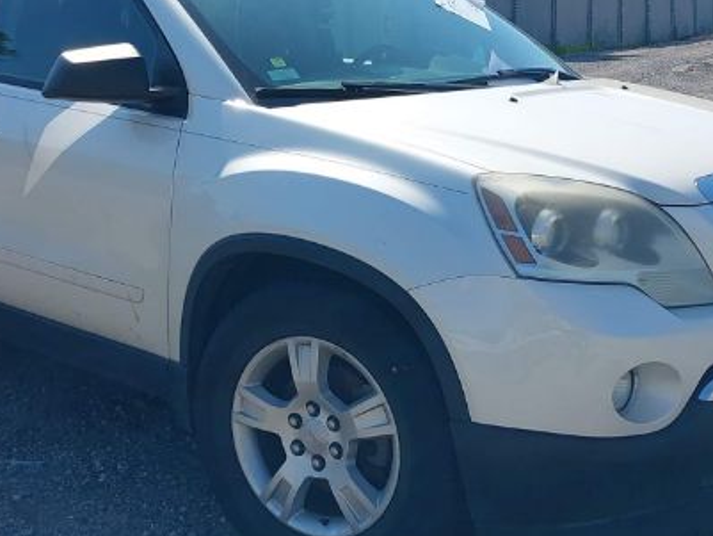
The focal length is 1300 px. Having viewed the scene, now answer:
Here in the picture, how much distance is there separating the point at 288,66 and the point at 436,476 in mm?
1394

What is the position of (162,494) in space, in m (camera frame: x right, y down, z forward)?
(-0.65, 0.75, 4.34)

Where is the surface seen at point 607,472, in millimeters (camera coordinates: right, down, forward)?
(608, 495, 3196)

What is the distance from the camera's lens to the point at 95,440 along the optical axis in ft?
15.7

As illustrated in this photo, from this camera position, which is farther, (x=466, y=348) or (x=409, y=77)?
(x=409, y=77)

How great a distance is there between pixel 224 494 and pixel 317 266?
2.50 ft

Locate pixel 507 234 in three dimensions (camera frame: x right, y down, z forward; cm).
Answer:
(37, -8, 322)

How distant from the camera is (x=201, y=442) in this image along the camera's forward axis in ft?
12.6

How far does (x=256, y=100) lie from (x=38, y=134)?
0.87m

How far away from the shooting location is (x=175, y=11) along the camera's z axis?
4.00 m

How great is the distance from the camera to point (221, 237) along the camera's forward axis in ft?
12.0

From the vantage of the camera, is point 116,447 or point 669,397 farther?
point 116,447

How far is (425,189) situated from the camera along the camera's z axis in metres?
3.33

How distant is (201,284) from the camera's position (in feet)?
12.3

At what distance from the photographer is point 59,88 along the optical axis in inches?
148

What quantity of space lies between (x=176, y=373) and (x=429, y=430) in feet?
3.08

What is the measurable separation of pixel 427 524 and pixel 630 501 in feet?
1.71

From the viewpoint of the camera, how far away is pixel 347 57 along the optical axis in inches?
166

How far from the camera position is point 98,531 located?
4.06 metres

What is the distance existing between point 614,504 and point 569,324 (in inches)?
18.8
